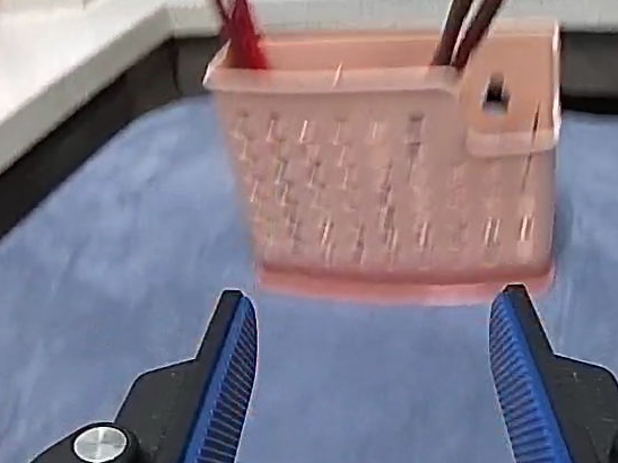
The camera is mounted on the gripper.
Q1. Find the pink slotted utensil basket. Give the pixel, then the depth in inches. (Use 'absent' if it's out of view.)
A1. (402, 171), 14.4 in

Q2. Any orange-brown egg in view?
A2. No

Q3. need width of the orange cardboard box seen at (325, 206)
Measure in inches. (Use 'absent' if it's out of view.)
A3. absent

